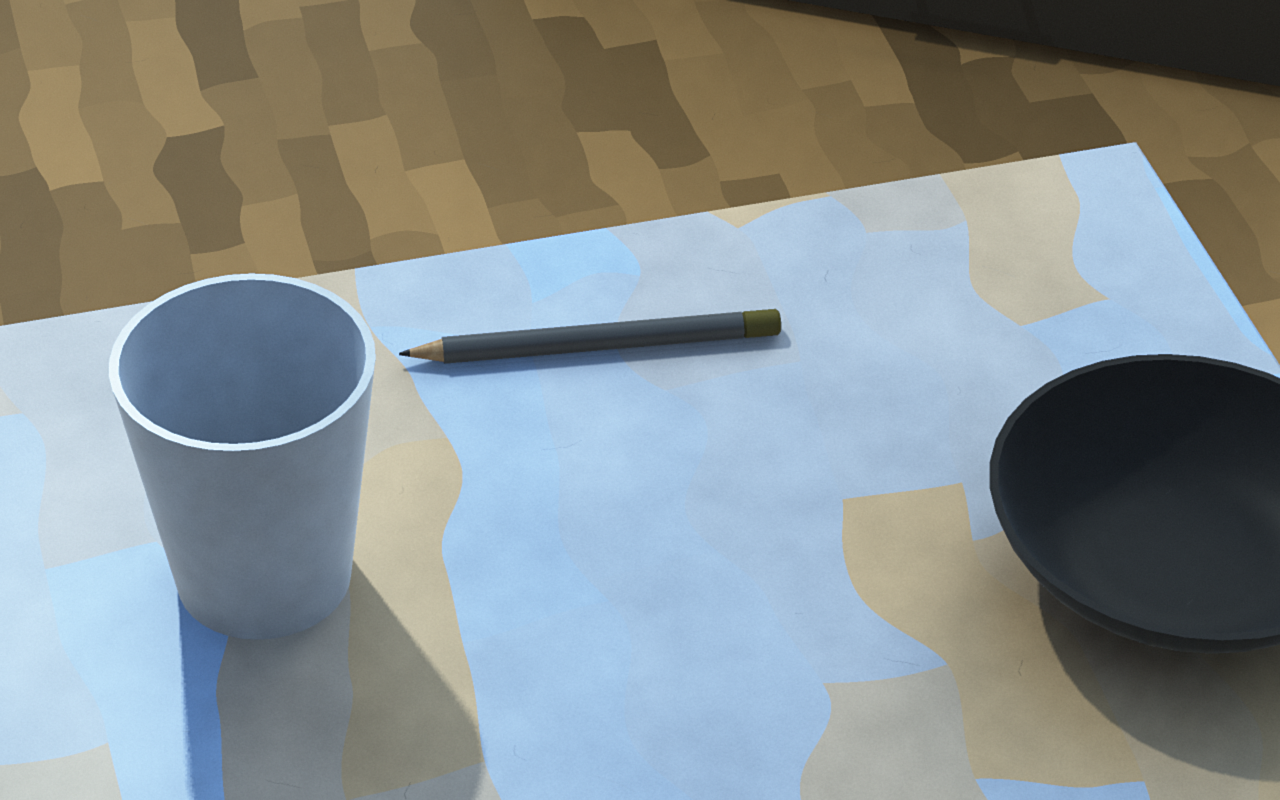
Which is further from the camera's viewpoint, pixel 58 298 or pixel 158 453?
pixel 58 298

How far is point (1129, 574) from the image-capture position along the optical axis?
100.6 cm

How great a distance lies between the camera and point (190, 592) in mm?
976

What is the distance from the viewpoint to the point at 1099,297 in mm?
1118

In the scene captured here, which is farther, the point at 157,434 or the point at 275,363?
the point at 275,363

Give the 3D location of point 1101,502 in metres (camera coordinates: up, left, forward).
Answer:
(-0.036, -0.160, 1.031)

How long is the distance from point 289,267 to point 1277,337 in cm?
68.9

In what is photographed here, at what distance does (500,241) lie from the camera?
2.109m

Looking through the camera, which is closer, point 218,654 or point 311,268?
point 218,654

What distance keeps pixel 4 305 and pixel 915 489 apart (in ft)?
3.761

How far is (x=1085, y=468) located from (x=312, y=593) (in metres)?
0.273

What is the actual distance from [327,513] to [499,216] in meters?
1.192

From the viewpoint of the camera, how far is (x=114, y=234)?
210.7 cm

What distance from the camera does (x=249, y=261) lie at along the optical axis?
2.088 metres

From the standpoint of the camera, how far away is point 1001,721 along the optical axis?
0.962m

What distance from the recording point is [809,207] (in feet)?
3.789

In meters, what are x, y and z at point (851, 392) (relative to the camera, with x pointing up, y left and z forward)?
(0.003, -0.077, 1.077)
